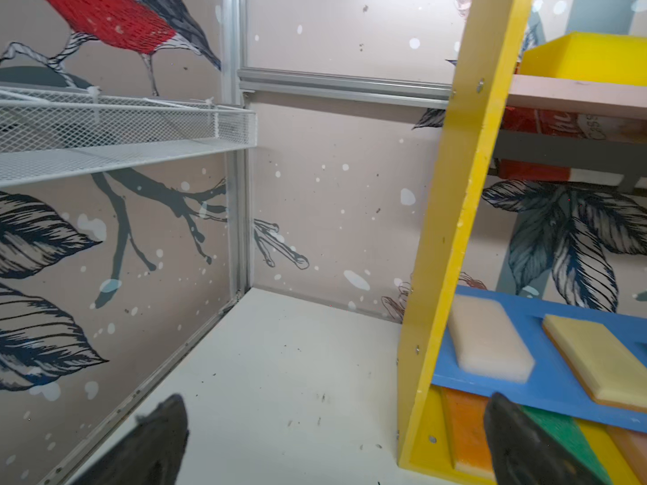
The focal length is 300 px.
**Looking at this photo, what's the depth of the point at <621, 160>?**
Roughly 0.334 metres.

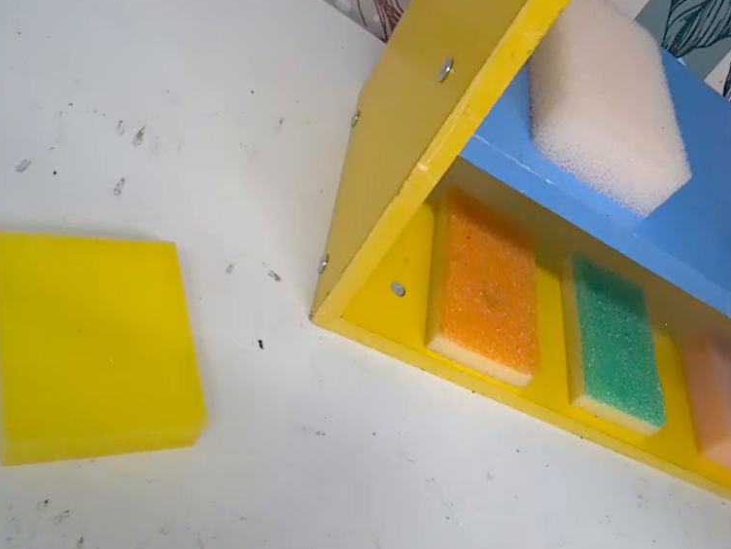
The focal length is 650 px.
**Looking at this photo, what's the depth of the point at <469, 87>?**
Roughly 0.255 metres.

